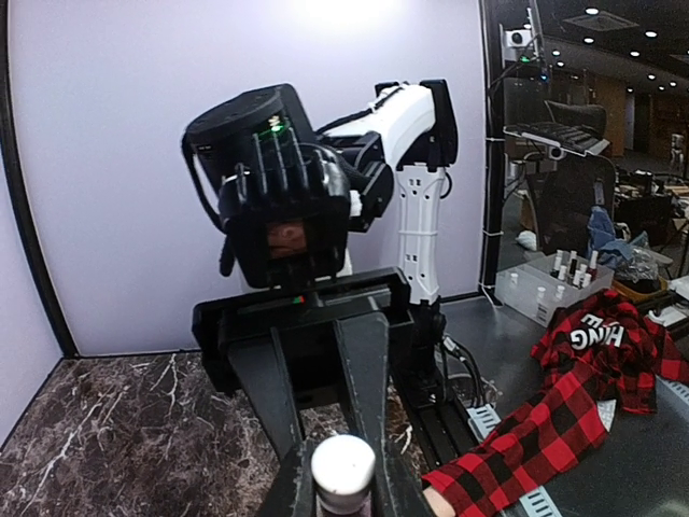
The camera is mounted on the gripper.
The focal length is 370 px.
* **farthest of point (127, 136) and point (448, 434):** point (127, 136)
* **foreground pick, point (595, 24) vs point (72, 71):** point (72, 71)
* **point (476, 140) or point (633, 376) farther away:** point (476, 140)
